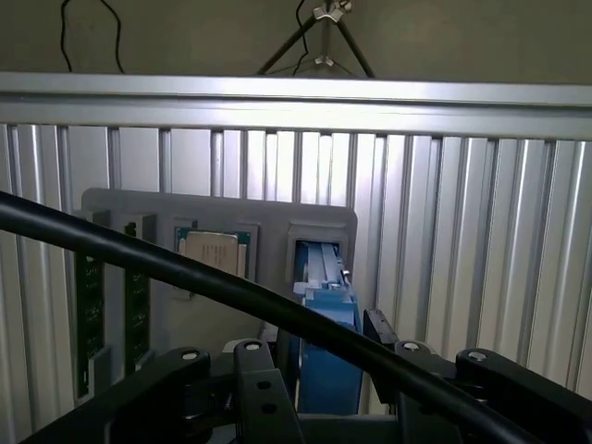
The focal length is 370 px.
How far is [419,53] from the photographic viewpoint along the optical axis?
108.5cm

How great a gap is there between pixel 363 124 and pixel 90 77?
7.99 inches

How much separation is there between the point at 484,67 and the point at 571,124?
98.9 centimetres

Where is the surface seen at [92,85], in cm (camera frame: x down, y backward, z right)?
(-10.3, -26.5, -15.0)

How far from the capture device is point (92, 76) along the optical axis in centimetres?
26.5

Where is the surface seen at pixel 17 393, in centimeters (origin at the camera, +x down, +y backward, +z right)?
(14.3, -30.7, -23.7)

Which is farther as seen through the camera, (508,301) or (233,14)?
(233,14)

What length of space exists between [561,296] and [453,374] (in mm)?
230

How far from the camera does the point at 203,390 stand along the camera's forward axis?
0.312 ft

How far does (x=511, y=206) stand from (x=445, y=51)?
1006mm

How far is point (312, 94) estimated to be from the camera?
26.1cm

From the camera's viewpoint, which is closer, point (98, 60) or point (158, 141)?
point (158, 141)

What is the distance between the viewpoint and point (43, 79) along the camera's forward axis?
26.6cm

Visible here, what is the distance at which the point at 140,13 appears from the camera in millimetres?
1086

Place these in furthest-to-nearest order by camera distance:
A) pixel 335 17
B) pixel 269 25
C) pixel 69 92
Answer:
pixel 269 25, pixel 335 17, pixel 69 92

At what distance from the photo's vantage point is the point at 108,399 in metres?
0.080

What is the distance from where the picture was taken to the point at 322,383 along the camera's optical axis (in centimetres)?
11.1

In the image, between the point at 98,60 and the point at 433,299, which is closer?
the point at 433,299

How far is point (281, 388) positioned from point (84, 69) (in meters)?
1.312

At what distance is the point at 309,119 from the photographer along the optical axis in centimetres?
26.4

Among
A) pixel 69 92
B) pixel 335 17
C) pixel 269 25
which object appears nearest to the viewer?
pixel 69 92

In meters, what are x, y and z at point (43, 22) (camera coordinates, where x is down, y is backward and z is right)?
(-0.619, -1.096, -0.769)

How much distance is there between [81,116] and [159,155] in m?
0.065
